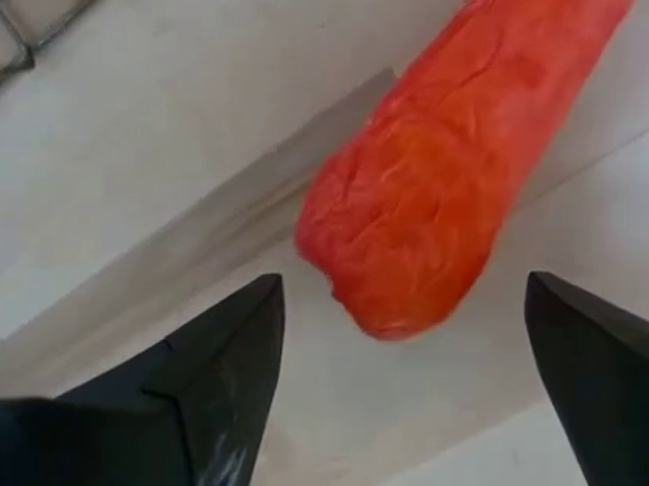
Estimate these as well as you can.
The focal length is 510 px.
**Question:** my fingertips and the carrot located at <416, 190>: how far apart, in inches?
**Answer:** Roughly 1.4 in.

